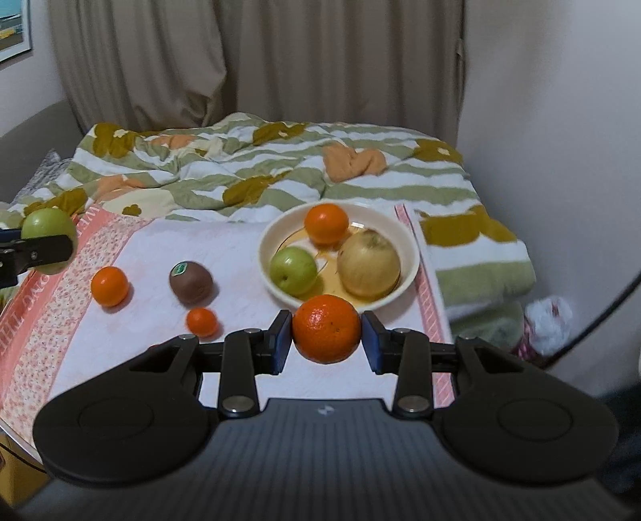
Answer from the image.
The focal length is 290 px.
Prompt: does the camera sit more than 150 mm from the point at [365, 394]
(yes/no)
Response: yes

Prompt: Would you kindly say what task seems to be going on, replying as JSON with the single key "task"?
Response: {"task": "picking up and moving fruit with grippers"}

Prompt: Is it the case that the centre-frame bowl at [407, 276] is closer to the camera than the point at [476, 149]? (yes/no)
Response: yes

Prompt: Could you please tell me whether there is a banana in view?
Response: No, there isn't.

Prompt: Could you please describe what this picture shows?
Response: A black gripper holds an orange fruit over a cloth-covered surface with a bowl and other produce, while another gripper holds a green fruit at the left and a bed with a striped, floral cover stands behind.

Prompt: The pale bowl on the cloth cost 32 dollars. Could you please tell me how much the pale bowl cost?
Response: 32 dollars

